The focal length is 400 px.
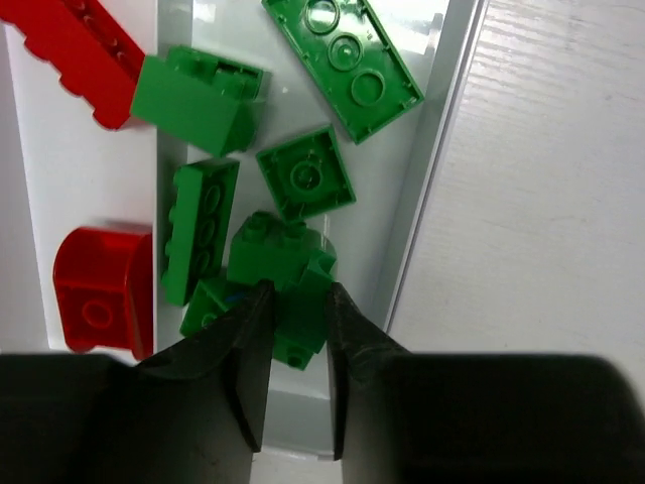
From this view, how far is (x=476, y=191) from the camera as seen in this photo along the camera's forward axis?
0.182 metres

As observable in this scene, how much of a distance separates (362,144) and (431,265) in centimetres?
7.1

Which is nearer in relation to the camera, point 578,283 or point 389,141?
point 389,141

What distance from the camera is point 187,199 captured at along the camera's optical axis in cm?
15.3

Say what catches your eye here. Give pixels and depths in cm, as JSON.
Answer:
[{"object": "green brick", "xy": [298, 308], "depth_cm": 14.2}]

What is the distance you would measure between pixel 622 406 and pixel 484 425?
0.037 feet

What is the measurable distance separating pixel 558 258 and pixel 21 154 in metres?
0.263

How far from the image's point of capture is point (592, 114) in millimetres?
166

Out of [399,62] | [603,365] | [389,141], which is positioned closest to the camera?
[603,365]

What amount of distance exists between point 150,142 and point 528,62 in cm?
16.6

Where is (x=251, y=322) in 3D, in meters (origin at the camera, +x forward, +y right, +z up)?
(0.102, -0.016, -0.020)

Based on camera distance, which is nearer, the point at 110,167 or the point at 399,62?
the point at 399,62

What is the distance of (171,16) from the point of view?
143 millimetres

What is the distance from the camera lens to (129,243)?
17.0cm

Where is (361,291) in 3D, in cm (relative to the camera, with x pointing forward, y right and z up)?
(20.3, 2.4, -2.4)

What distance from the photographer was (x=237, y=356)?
8.3 cm

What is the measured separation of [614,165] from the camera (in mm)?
173

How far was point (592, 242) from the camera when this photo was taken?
7.40 inches
